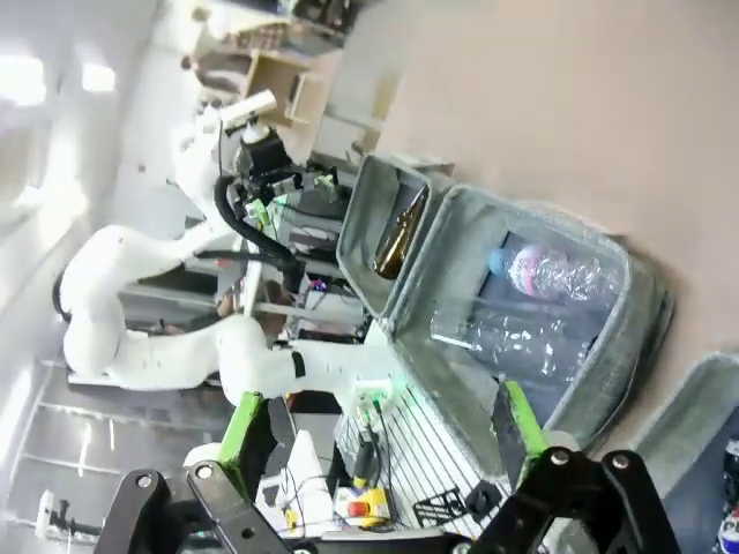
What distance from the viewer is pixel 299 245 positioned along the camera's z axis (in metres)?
2.41

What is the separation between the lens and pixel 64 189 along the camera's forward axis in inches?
113.92

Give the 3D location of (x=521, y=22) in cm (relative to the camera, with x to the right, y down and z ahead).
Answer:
(23.3, -40.4, 52.8)

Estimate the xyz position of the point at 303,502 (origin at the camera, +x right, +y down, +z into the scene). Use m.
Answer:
(-0.185, 0.602, 1.041)

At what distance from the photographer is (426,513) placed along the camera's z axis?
0.63 metres

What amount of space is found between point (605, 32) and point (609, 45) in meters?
0.02

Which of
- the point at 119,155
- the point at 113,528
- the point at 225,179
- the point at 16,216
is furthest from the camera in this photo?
the point at 119,155

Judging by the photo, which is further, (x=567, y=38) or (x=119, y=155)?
(x=119, y=155)

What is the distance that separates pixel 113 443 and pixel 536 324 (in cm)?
380.5

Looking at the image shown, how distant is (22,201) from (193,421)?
2508 mm

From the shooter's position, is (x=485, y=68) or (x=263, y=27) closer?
(x=485, y=68)

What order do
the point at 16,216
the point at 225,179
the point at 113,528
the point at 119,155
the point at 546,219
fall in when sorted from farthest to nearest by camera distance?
the point at 119,155, the point at 16,216, the point at 225,179, the point at 546,219, the point at 113,528

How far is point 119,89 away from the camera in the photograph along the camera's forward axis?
11.312 ft

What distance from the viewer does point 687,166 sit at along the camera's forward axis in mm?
300

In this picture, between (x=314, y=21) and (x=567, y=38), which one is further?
(x=314, y=21)

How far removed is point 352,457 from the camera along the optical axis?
3.459 feet

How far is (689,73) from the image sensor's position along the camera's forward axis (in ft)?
0.95

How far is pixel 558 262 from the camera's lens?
0.43 m

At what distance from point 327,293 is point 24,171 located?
235.5 cm

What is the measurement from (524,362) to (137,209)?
16.206ft

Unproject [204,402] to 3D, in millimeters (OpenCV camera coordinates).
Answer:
(-1660, 1181, 3877)

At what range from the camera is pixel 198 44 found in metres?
4.00

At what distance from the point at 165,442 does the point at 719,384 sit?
13.086 ft
